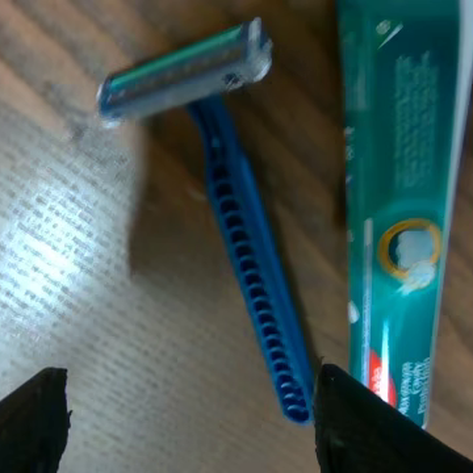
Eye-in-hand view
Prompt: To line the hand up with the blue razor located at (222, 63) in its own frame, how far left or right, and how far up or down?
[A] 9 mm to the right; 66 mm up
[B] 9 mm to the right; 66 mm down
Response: [A] 9 mm to the right; 66 mm up

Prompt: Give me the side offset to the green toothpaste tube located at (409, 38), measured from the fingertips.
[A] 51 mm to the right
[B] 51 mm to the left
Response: [A] 51 mm to the right

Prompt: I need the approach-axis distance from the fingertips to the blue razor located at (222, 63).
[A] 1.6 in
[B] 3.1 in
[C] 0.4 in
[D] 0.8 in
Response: [D] 0.8 in

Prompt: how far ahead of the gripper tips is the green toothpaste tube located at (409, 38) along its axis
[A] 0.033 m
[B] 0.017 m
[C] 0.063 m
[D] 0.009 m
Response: [A] 0.033 m

